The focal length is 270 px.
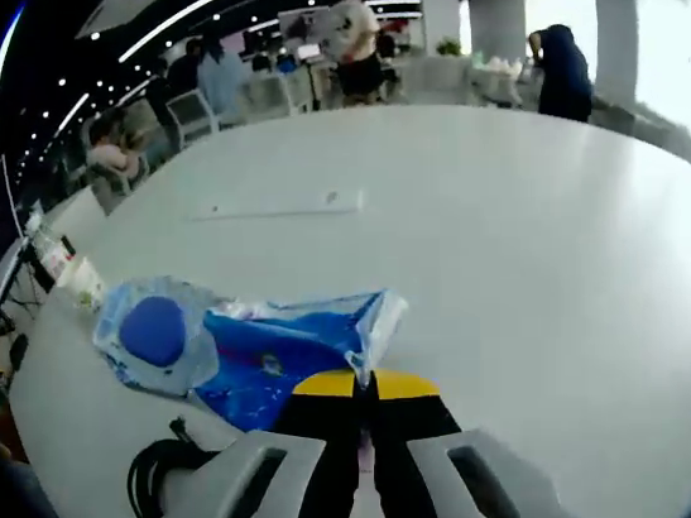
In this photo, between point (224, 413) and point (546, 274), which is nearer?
point (224, 413)

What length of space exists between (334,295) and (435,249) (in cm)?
10.8

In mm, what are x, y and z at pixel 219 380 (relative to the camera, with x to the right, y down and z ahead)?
(-81, 77, 144)

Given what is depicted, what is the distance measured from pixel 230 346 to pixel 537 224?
327 millimetres

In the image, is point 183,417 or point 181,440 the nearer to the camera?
point 181,440

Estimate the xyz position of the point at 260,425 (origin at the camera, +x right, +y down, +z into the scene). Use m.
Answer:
(-0.047, 0.090, 0.121)

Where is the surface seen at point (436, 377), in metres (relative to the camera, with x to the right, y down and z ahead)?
(0.061, 0.082, 0.163)

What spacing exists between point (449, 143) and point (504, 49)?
14.789ft

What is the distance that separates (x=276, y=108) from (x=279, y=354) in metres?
2.638

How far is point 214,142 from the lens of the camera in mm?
788

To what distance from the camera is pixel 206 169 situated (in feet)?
1.858

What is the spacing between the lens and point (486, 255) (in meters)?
0.234

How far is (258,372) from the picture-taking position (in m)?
0.145

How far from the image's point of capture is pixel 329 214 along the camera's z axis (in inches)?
12.83

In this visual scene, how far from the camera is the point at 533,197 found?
0.291 m

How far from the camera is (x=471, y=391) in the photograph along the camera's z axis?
0.491ft

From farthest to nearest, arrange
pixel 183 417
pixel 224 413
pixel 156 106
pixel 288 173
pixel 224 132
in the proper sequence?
pixel 156 106, pixel 224 132, pixel 288 173, pixel 183 417, pixel 224 413

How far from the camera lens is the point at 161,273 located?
29.9cm

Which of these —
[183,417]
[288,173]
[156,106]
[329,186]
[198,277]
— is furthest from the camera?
[156,106]

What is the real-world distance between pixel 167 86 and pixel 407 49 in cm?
406.5

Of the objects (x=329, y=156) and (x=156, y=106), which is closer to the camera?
(x=329, y=156)

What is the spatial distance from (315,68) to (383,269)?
2.949 m

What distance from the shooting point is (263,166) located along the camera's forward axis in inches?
19.46
